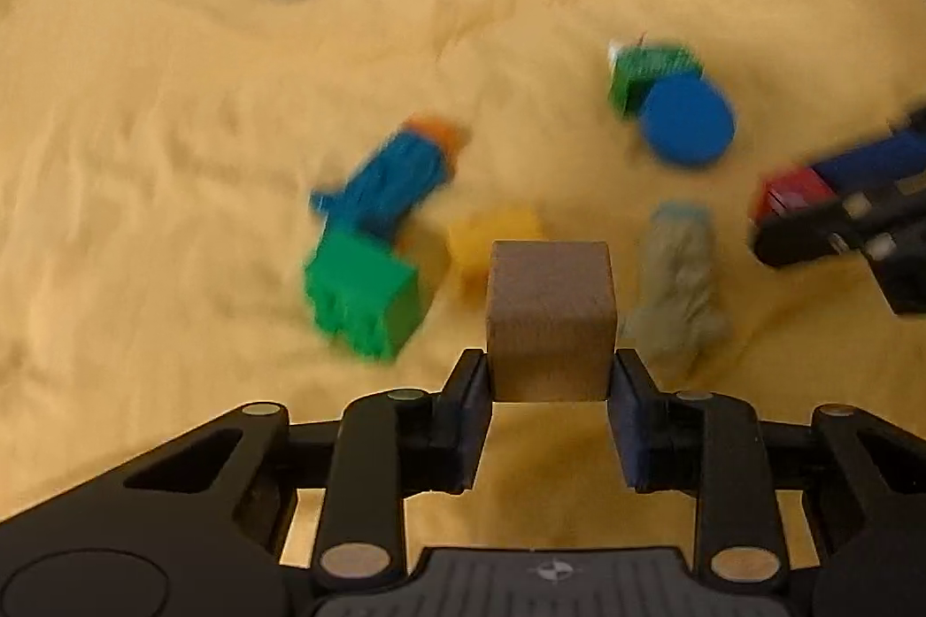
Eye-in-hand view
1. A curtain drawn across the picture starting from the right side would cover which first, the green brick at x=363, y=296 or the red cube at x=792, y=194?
The red cube
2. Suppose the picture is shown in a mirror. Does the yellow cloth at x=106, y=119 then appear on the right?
Yes
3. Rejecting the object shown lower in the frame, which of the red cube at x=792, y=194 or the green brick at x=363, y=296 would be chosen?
The red cube
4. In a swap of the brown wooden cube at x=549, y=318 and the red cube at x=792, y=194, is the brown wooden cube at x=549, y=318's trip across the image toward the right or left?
Right
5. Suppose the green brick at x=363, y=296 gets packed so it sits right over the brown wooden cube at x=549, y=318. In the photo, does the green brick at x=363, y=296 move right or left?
Right
